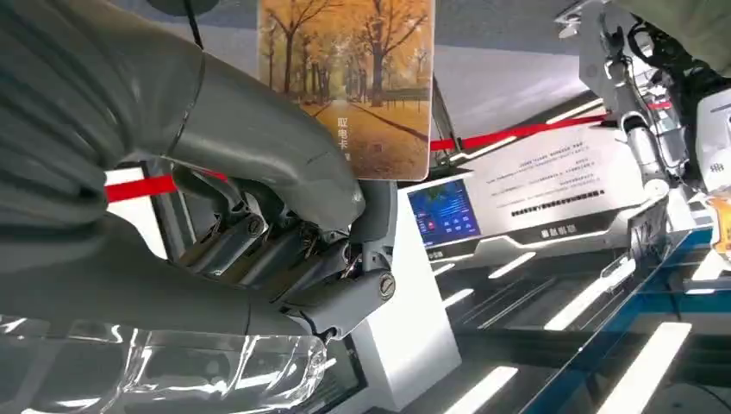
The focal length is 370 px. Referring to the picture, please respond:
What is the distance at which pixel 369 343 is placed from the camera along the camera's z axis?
344.8 cm

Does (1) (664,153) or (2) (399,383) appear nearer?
(1) (664,153)

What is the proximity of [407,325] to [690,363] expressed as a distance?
2121 millimetres

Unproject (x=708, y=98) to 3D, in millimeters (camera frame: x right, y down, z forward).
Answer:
(1208, -394, 1305)

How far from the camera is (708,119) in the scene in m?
1.316

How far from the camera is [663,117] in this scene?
4.980 ft

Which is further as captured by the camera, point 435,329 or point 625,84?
point 435,329

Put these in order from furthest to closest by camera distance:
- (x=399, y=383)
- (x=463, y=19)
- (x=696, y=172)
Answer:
(x=399, y=383) → (x=463, y=19) → (x=696, y=172)

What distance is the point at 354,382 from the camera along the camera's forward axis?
3.739 metres

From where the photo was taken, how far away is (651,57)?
149.0 cm

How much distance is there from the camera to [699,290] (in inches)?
129.04

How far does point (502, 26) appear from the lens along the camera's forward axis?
8.898ft

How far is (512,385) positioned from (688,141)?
2246mm

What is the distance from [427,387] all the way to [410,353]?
1.227ft

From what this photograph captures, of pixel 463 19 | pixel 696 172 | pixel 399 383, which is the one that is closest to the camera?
pixel 696 172

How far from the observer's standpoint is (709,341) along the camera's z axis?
268.7 centimetres

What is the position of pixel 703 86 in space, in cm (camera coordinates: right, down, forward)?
(133.5, -48.9, 146.1)

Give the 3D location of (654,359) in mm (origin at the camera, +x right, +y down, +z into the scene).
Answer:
(1971, 1019, 2520)

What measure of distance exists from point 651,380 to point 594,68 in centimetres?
220.8

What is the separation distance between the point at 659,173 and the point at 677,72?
15.88 inches

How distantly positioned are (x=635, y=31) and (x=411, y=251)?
8.634ft

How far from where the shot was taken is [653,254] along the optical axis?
4.204 metres

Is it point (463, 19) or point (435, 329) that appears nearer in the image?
point (463, 19)
